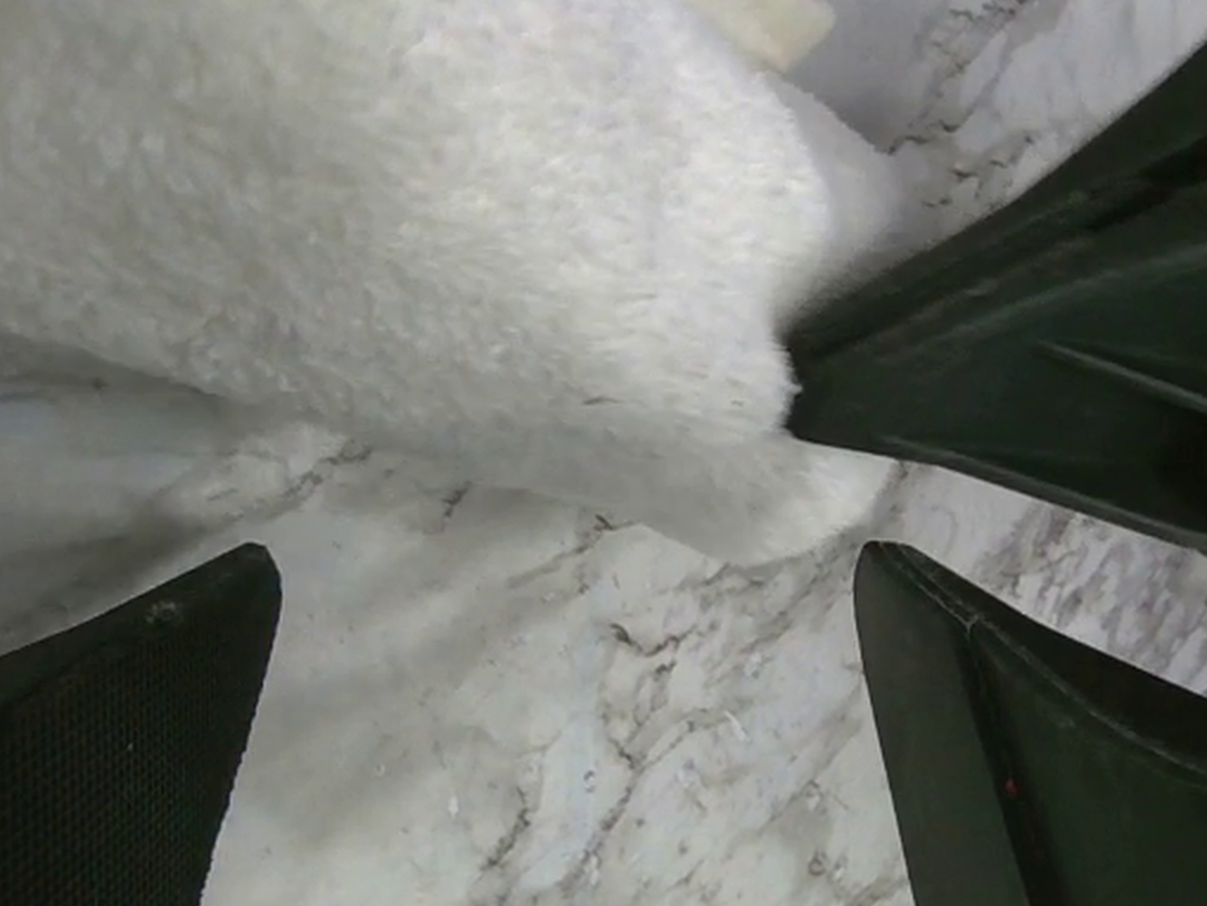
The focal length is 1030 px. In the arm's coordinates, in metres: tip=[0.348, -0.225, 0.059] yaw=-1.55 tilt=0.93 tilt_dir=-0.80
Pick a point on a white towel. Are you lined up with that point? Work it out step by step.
White towel: pixel (299, 221)
Going straight down, the gripper lands at: (385, 488)
Offset right in the picture ≈ -0.039 m
Offset up in the picture ≈ 0.051 m
Picture right, in the arm's axes = (cos(yaw), sin(yaw)) = (cos(-1.55), sin(-1.55)) = (0.021, -1.000)
Picture up, in the arm's axes = (-sin(yaw), cos(yaw)) = (1.000, 0.021)
Move = offset right × picture right + offset up × picture up = -0.039 × (0.021, -1.000) + 0.051 × (1.000, 0.021) = (0.050, 0.040) m
New position = tip + move = (0.348, -0.225) + (0.050, 0.040) = (0.398, -0.185) m
Distance to move = √(0.050² + 0.040²) = 0.064 m
Lined up (within 0.02 m)? 0.064 ≥ 0.02, so no
